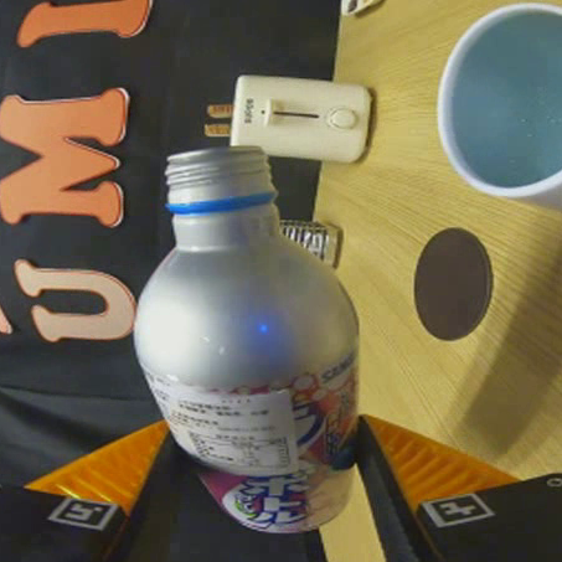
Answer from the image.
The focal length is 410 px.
Input: Judging by the image, how wide do you think the silver metal bottle is in millimeters?
Output: 61
Input: Which sits in front relative to the camera, the silver metal bottle or the cream plug-in switch box?
Output: silver metal bottle
Input: If you measured straight from the cream plug-in switch box at column 307, row 118 to the silver metal bottle at column 243, row 315 with a ruler, what would you get in millimeters?
Output: 385
